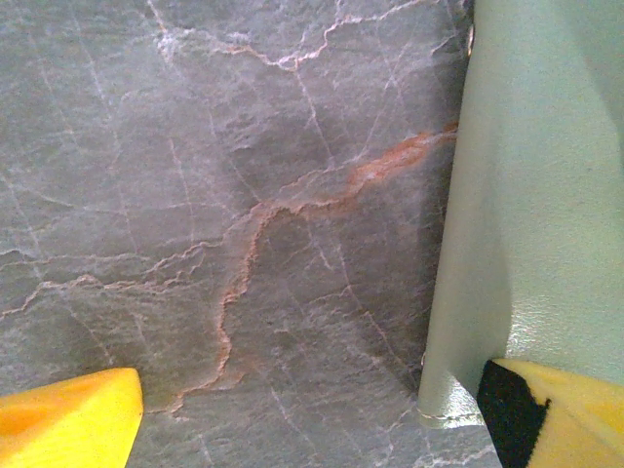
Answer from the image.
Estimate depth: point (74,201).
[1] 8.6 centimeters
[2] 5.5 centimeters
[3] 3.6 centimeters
[1] 8.6 centimeters
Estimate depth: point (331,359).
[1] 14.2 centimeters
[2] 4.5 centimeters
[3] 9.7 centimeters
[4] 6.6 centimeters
[3] 9.7 centimeters
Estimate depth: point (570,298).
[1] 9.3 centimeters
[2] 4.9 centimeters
[1] 9.3 centimeters
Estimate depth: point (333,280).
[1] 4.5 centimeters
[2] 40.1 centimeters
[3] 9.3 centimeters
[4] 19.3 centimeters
[3] 9.3 centimeters
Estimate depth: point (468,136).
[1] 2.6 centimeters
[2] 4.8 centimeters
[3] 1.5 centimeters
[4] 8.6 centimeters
[4] 8.6 centimeters
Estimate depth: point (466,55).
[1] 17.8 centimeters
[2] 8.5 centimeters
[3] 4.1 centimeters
[2] 8.5 centimeters
